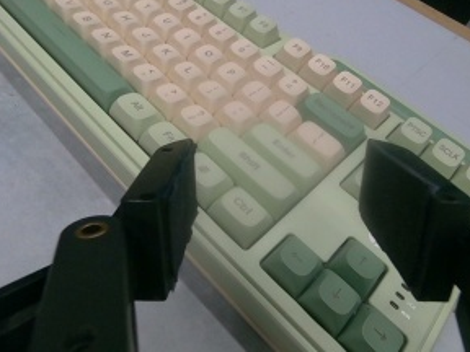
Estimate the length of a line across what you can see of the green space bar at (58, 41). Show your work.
True size: about 1.7 cm
Edges: (49, 51), (71, 29)
Apparent size = sqrt((71 - 49)^2 + (51 - 29)^2) = 31 px
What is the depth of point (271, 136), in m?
0.172
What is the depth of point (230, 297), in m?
0.139
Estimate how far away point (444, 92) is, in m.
0.298
